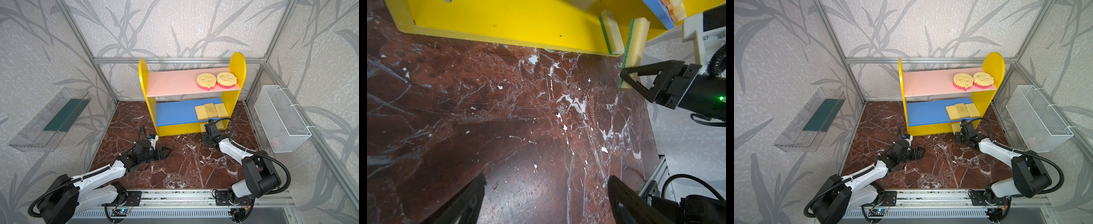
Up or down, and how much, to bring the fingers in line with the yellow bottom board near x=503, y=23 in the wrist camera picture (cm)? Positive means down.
-11.2
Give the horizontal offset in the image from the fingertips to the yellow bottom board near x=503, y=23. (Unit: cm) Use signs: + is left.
5.7
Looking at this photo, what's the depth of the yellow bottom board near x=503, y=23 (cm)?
17.5
